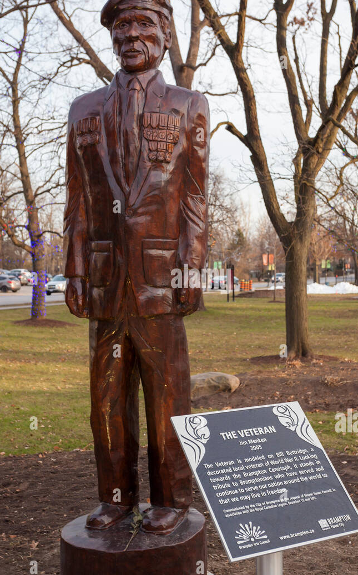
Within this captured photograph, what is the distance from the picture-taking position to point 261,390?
9774 millimetres

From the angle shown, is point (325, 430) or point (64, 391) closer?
point (325, 430)

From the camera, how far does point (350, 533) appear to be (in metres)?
2.67

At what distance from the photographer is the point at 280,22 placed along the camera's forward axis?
1303 cm

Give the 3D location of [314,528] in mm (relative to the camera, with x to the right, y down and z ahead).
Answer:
(537, 955, 2647)

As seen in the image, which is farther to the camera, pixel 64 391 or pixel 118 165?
pixel 64 391

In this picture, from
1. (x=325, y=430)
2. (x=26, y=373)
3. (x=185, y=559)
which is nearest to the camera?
(x=185, y=559)

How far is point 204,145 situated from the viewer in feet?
12.5

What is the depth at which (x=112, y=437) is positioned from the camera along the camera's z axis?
3.74 metres

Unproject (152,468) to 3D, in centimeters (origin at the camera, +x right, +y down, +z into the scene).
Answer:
(-15, 102, 380)

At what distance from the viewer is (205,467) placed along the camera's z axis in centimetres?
278

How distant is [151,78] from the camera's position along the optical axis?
3.77 meters

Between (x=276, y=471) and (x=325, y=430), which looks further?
(x=325, y=430)

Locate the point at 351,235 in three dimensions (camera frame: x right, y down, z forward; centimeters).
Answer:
(775, -236, 3023)

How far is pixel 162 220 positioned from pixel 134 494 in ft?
5.14

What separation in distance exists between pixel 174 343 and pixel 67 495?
244 centimetres

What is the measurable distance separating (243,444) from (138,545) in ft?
3.04

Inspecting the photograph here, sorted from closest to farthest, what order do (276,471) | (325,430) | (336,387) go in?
(276,471) → (325,430) → (336,387)

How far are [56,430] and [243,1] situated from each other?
27.7ft

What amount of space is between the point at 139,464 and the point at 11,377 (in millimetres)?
5871

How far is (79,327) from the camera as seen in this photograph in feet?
68.3

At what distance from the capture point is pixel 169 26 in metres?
3.99

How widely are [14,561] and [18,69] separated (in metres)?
18.5
